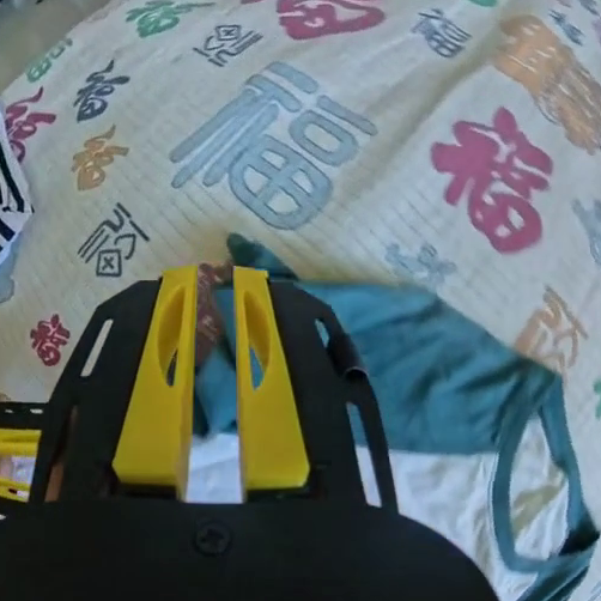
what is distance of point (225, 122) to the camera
28.6 cm
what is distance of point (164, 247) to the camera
27.2 cm
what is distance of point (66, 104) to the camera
30.0 cm
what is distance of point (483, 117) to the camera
28.1 cm
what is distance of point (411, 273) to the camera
26.8 cm
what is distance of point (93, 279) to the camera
26.9 cm
